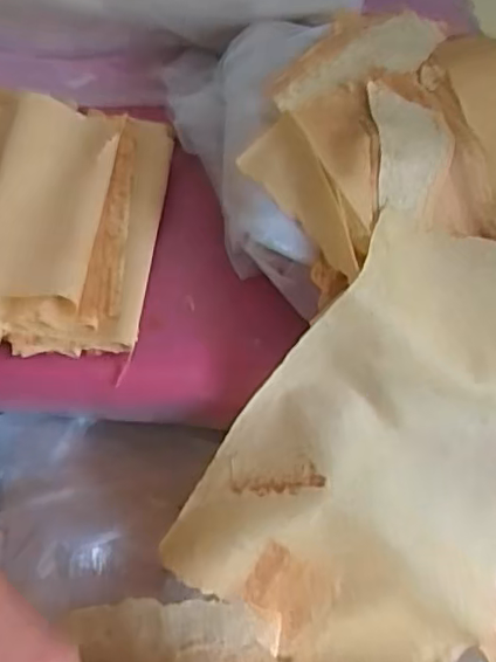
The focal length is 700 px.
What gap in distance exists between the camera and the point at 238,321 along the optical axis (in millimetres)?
637

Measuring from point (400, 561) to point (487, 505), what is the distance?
0.09 m

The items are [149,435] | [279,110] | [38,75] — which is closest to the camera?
[279,110]

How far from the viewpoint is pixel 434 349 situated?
0.57 metres

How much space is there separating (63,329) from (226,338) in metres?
0.14

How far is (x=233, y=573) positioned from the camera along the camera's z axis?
577 mm

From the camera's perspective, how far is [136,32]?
78.5 cm

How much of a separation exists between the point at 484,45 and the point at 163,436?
1.746 feet

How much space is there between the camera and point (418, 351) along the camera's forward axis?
0.56 meters

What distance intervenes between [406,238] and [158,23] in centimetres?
40.2

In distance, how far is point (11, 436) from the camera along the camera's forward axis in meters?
0.68

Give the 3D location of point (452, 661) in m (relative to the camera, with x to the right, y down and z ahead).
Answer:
(0.165, 0.264, 0.593)

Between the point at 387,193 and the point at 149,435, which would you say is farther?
the point at 149,435

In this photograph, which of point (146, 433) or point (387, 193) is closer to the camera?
point (387, 193)

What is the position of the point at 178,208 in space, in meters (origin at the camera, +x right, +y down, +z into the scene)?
(-0.071, -0.126, 0.705)

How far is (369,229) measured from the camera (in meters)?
0.58

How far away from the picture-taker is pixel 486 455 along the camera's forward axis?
60.2 centimetres

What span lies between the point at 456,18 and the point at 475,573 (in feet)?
2.26

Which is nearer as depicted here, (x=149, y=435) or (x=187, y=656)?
(x=187, y=656)

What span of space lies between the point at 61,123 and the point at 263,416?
0.35 meters

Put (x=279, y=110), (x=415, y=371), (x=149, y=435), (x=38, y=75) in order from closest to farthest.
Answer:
(x=415, y=371), (x=279, y=110), (x=149, y=435), (x=38, y=75)

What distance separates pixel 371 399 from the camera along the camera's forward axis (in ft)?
1.92

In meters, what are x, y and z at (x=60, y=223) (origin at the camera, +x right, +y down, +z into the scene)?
(-0.162, -0.093, 0.597)
